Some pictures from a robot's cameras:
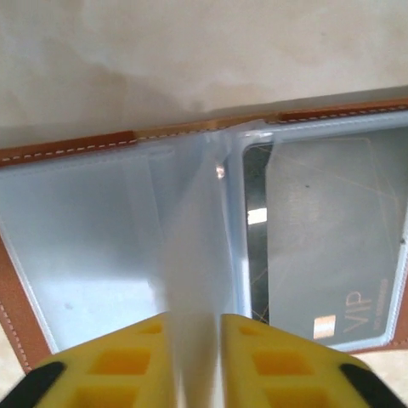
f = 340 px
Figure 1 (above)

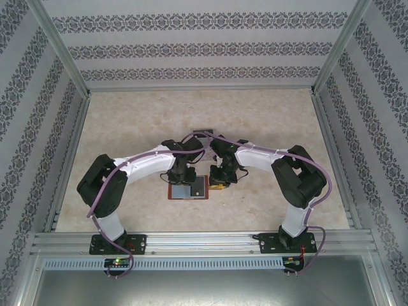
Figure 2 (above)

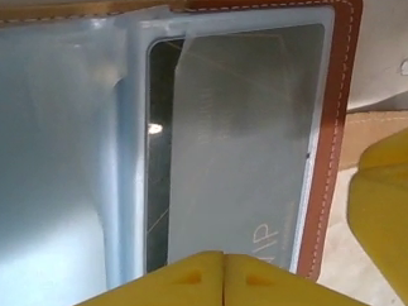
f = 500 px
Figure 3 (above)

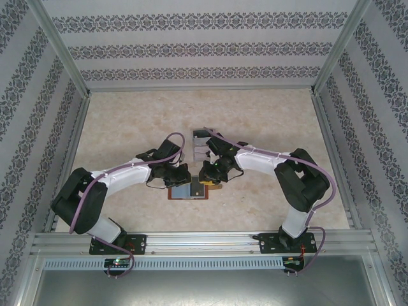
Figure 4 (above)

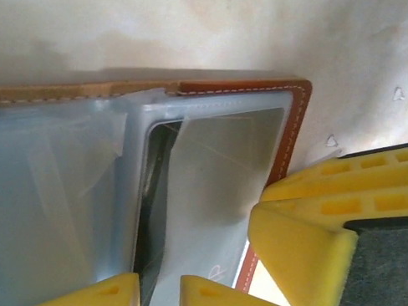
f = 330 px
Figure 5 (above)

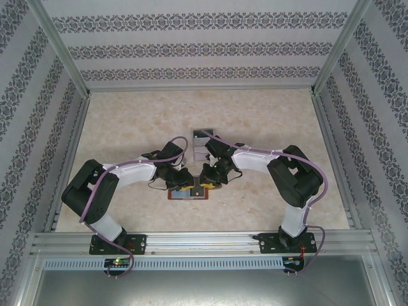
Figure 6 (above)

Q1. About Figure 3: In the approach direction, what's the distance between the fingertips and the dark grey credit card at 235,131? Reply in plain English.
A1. About 4.0 cm along the axis.

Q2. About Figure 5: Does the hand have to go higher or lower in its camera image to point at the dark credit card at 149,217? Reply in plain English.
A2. Shift up, then it points at the dark credit card at 149,217.

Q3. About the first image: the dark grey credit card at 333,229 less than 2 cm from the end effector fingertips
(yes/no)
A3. no

